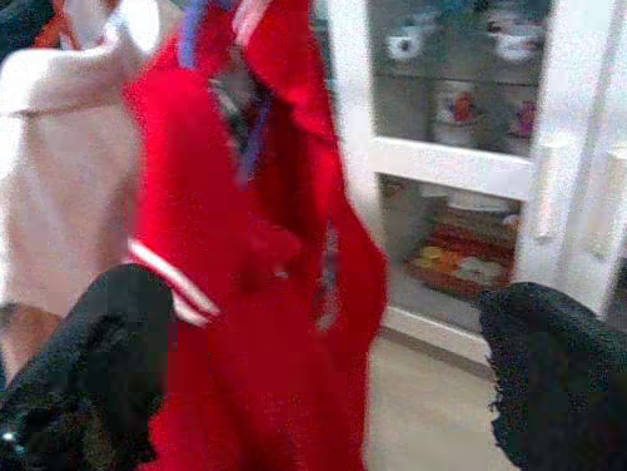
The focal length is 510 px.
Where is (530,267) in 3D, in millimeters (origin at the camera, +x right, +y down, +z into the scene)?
(341, 51, 818)

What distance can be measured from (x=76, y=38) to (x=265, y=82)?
0.383 feet

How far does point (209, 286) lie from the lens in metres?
0.196

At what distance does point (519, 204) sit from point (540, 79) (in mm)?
193

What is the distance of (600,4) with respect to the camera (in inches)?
22.84

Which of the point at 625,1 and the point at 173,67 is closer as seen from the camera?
the point at 173,67

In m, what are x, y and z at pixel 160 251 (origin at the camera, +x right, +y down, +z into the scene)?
(-0.056, 0.006, 0.184)

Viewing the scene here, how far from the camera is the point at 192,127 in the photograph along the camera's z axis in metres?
0.201

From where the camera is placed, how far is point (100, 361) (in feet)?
0.221

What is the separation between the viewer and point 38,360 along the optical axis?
0.063 meters

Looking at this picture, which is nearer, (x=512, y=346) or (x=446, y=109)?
(x=512, y=346)

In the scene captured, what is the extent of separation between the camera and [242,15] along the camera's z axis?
260mm

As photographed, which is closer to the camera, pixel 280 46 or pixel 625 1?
pixel 280 46

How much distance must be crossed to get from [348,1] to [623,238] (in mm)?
513

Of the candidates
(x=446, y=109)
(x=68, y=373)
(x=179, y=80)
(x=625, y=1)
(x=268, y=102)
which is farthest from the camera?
(x=446, y=109)

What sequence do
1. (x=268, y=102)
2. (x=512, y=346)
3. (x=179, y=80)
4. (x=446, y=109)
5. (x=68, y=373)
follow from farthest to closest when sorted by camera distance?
(x=446, y=109)
(x=268, y=102)
(x=179, y=80)
(x=512, y=346)
(x=68, y=373)

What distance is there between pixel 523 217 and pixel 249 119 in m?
0.619

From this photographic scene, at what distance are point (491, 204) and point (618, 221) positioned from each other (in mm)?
180

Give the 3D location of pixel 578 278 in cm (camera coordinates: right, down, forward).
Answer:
(40.2, 6.6, 79.0)

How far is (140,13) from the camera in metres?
0.294

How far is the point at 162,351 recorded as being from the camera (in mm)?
87

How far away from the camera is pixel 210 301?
195 mm
